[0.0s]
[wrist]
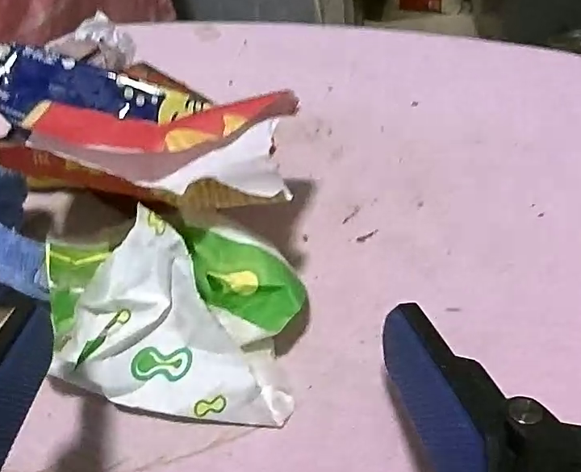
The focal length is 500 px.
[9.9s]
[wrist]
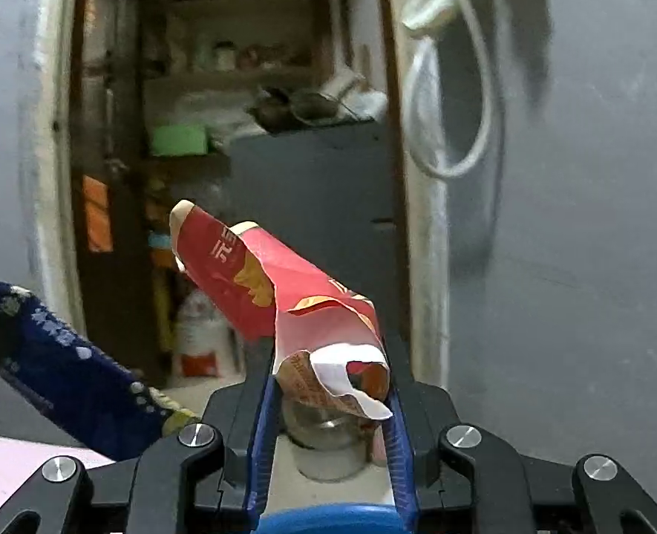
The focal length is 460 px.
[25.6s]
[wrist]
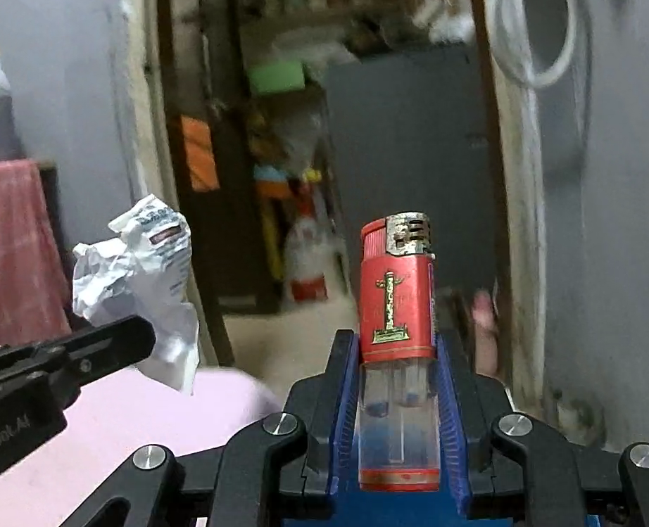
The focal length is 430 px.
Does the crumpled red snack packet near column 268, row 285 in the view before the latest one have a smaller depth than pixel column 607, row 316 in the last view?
yes

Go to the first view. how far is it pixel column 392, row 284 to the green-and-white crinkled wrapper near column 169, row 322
0.072 m

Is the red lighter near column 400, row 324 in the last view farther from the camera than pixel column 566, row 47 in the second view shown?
no

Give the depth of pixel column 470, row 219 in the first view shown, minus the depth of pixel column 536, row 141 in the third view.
-0.549 m

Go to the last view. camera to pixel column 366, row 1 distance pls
1.797 m

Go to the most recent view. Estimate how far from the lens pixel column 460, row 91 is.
1.074 m

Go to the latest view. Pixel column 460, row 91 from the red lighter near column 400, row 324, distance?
1.128 m

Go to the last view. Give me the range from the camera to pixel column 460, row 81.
1.067 m

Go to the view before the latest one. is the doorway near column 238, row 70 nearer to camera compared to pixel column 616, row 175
no

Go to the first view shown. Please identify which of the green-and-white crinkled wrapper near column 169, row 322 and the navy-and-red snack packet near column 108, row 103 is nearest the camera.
the green-and-white crinkled wrapper

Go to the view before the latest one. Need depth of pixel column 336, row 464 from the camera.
1.057 m

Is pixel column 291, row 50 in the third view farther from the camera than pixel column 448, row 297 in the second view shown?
yes

